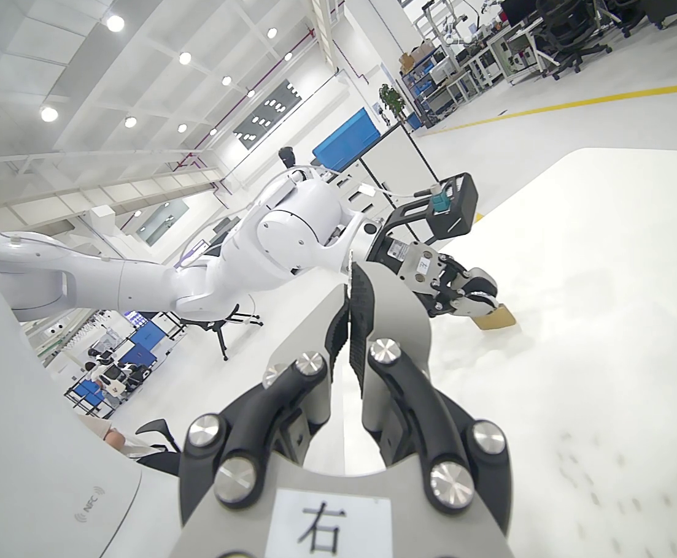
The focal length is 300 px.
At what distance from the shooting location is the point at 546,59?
3.180 metres

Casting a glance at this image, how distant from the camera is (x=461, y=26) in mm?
4605

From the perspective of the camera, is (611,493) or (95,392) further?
(95,392)

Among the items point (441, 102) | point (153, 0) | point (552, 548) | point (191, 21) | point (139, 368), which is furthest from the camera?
point (441, 102)

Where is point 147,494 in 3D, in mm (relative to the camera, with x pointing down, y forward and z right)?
(267, 335, -235)

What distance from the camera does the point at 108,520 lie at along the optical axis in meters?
0.283

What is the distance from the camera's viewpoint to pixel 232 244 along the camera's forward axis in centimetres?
38.7

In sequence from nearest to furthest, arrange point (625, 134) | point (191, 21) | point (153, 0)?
point (625, 134) < point (153, 0) < point (191, 21)

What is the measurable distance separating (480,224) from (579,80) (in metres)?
3.472

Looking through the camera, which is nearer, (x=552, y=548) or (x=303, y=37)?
(x=552, y=548)

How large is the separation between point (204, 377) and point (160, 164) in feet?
15.142

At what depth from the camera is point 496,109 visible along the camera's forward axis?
12.495ft

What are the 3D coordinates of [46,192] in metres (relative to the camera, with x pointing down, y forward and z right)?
(-1.345, 4.098, -4.480)

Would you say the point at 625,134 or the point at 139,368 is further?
the point at 139,368

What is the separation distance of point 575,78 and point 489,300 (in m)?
3.891

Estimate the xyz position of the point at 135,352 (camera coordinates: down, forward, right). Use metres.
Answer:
(1.200, 4.594, -3.306)

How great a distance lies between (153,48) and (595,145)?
4.949 m

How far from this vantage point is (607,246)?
0.331m

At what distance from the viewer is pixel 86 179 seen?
4597mm

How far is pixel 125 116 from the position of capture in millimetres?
4226

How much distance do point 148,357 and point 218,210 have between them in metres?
3.017

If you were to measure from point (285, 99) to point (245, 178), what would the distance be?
71.53 inches

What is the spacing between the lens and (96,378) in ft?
13.696
